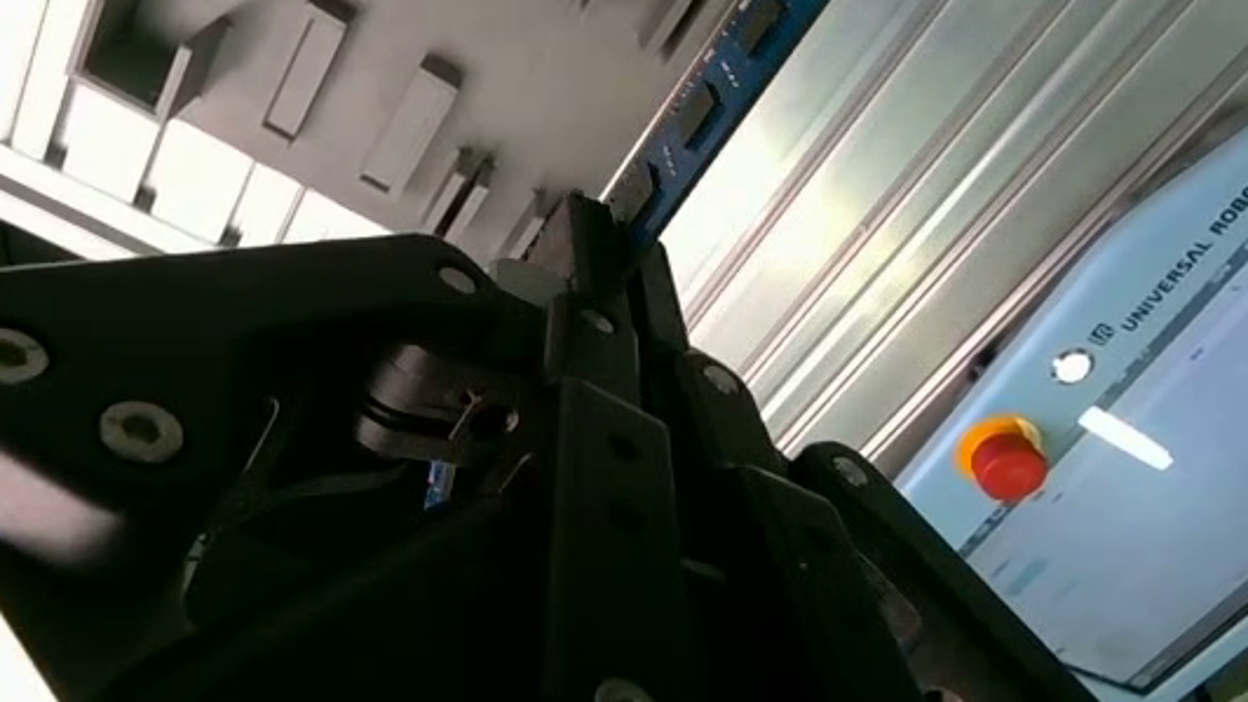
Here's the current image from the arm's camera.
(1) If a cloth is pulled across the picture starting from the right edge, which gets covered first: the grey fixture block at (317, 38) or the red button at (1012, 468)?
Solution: The red button
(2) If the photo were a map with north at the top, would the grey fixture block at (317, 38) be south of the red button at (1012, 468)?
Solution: No
